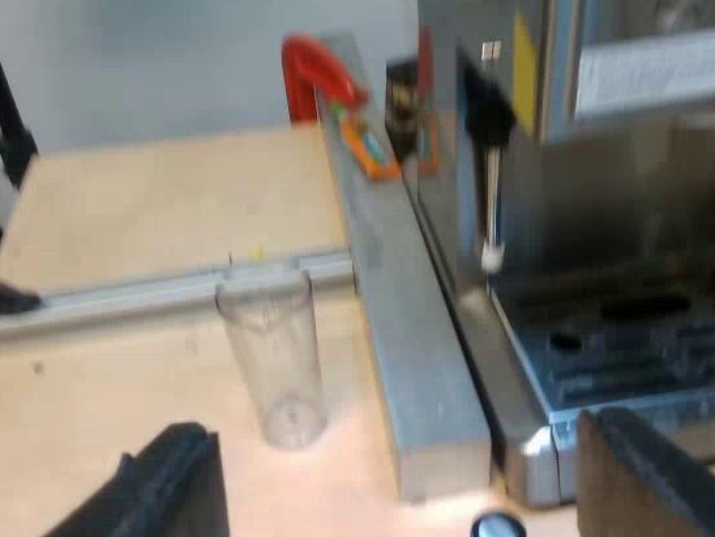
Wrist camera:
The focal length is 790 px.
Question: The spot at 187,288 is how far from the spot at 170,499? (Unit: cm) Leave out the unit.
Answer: 47.8

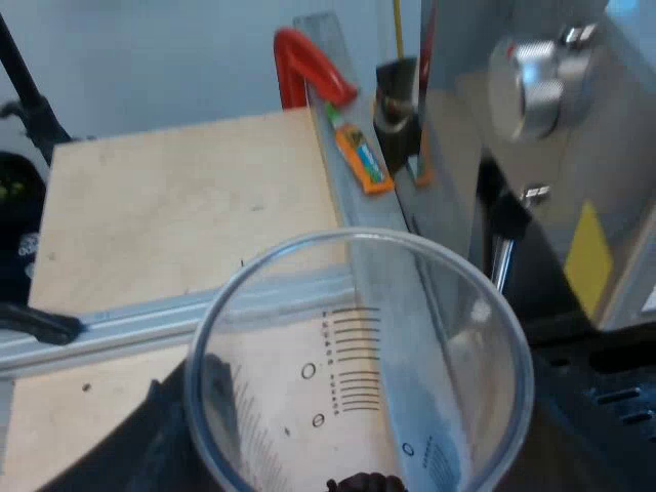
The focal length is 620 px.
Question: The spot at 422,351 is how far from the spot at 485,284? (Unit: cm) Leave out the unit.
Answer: 2.9

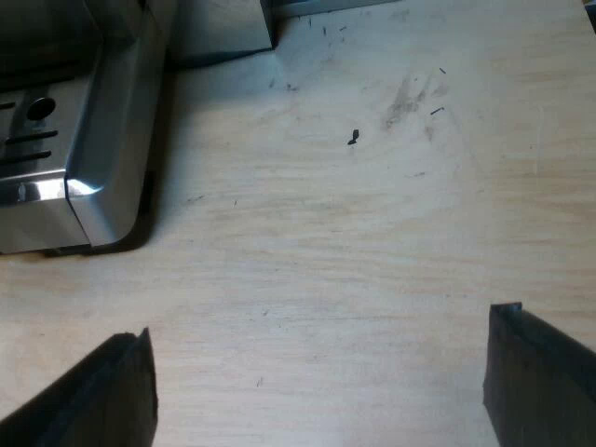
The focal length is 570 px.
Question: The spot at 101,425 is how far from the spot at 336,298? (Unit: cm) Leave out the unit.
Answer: 22.9

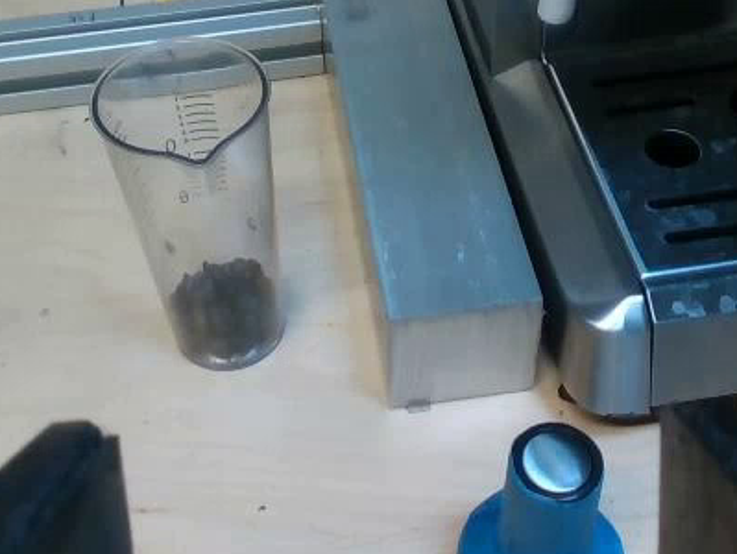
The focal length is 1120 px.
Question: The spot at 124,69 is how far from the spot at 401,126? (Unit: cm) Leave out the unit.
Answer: 11.0

